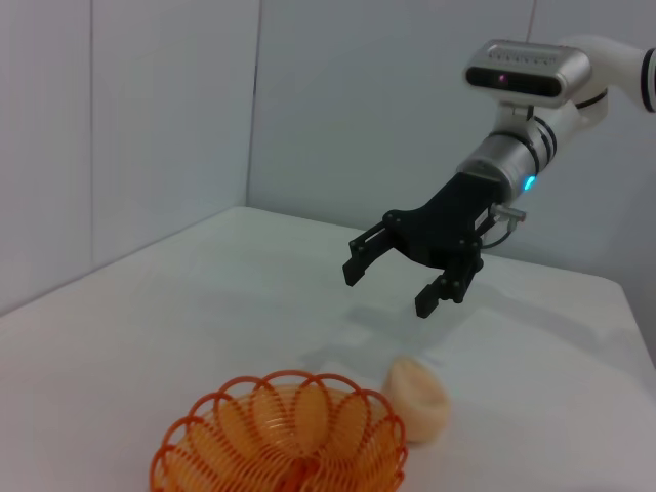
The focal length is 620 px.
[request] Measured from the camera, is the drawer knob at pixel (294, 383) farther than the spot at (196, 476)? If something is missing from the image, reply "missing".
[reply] missing
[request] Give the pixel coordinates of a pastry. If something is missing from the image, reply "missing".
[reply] (420, 401)
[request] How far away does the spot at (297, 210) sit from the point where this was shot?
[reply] Around 99.7 centimeters
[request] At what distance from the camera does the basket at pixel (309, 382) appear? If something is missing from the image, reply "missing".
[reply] Around 42.9 centimeters
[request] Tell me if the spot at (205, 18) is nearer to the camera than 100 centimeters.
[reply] Yes
